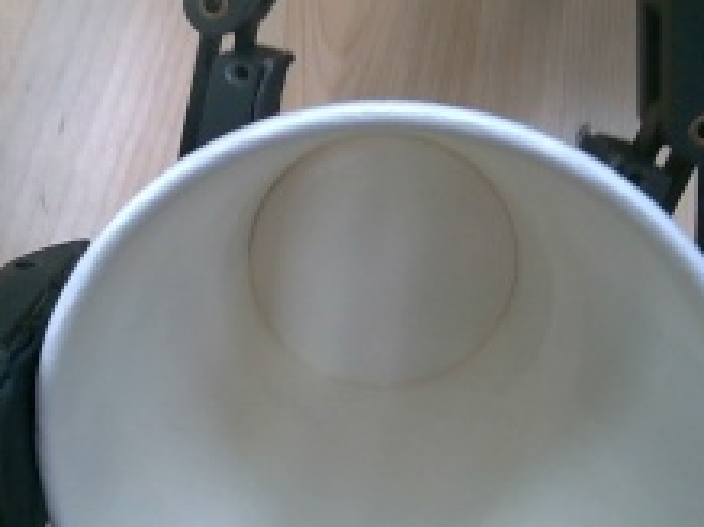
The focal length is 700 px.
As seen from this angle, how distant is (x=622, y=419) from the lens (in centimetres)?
8.5

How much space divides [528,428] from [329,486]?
30 mm

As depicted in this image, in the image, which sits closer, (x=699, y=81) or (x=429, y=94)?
(x=699, y=81)

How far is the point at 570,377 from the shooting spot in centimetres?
9.7

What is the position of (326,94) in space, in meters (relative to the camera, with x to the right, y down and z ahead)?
(-0.009, -0.055, 0.227)

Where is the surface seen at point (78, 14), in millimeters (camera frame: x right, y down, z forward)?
(-89, -81, 218)

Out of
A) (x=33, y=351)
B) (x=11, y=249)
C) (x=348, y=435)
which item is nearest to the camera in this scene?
(x=33, y=351)

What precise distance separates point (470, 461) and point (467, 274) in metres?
0.031

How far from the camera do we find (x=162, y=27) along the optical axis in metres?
0.222

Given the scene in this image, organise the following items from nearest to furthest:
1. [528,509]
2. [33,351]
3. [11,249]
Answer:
[33,351] → [528,509] → [11,249]

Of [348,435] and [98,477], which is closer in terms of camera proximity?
[98,477]

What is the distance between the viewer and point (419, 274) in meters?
0.120

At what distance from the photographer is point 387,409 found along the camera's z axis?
0.412ft

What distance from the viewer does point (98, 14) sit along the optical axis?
219 millimetres

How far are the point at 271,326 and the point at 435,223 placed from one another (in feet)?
0.119

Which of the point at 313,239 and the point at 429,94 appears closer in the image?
the point at 313,239

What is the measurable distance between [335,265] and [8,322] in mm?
61

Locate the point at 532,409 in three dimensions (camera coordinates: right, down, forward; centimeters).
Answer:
(2.5, 2.1, 10.2)

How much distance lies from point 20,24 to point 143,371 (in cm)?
17.5

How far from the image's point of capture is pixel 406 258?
119 millimetres

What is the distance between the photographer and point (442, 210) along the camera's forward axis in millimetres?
114

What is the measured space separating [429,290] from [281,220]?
0.093ft

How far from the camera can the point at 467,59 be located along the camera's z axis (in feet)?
0.788
